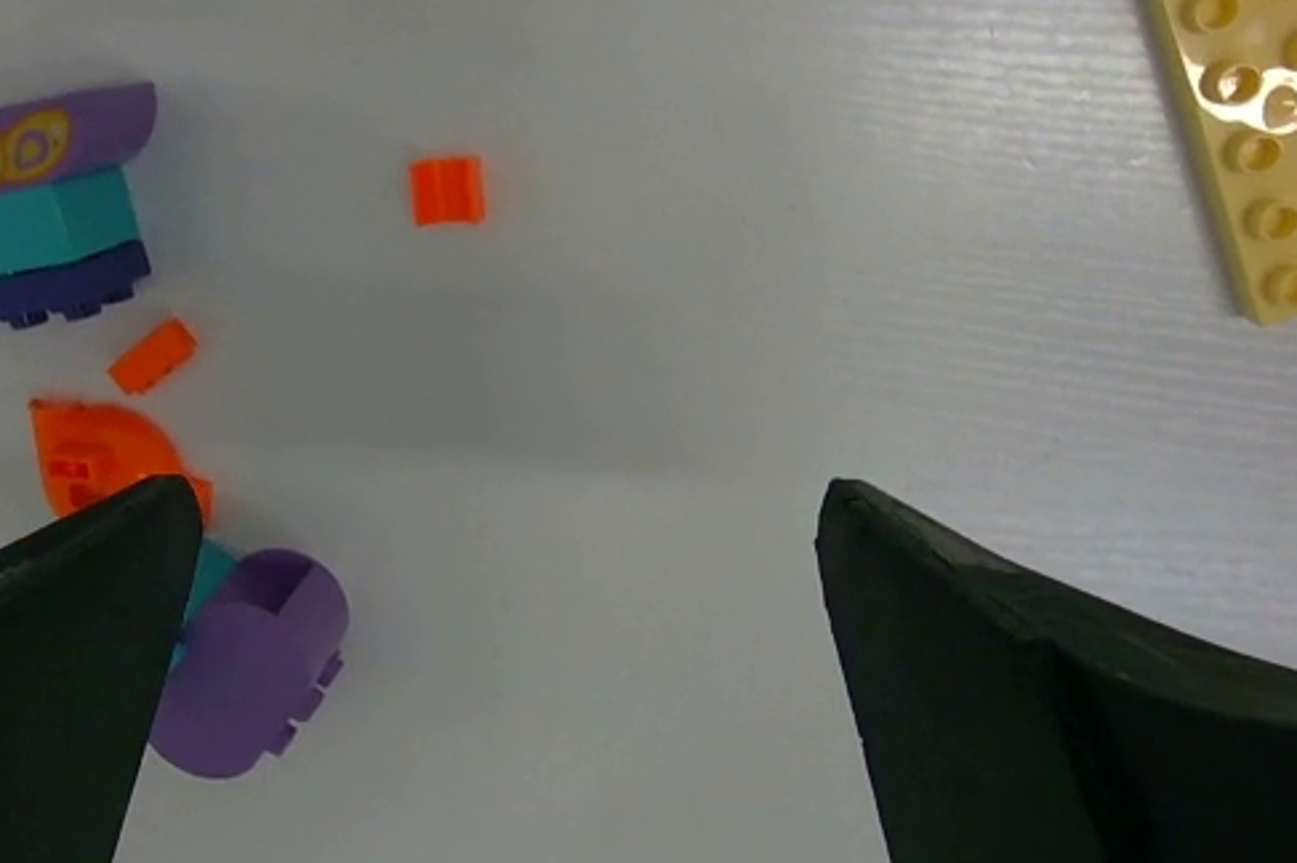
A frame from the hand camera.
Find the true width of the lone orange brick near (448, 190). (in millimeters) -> 18 millimeters
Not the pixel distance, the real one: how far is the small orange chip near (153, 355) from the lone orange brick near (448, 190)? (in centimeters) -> 10 centimeters
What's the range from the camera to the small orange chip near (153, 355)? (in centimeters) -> 29 centimeters
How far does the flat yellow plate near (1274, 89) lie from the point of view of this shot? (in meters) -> 0.22 meters
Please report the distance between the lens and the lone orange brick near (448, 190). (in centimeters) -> 26 centimeters
